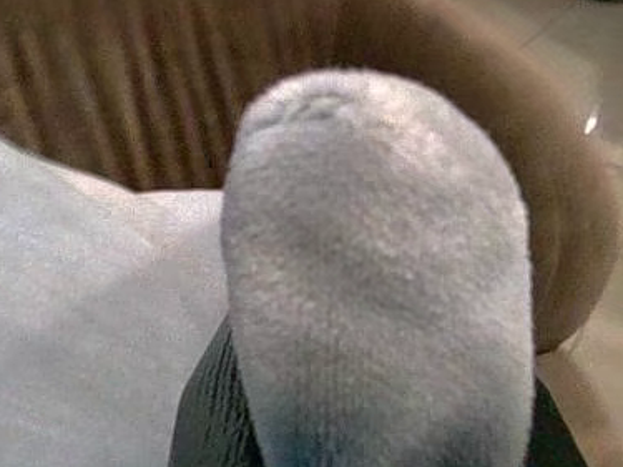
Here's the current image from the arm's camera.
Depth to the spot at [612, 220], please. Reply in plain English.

The z-distance from the camera to the spot at [612, 220] is 0.632 meters.

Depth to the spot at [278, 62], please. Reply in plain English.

The z-distance from the camera to the spot at [278, 62] is 0.675 meters.

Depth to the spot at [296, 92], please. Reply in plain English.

The z-distance from the camera to the spot at [296, 92] is 0.061 meters.

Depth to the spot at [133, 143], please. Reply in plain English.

The z-distance from the camera to the spot at [133, 143] is 0.645 meters.

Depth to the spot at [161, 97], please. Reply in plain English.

The z-distance from the camera to the spot at [161, 97] is 0.649 meters.

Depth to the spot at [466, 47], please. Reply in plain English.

The z-distance from the camera to the spot at [466, 47] is 0.650 meters.

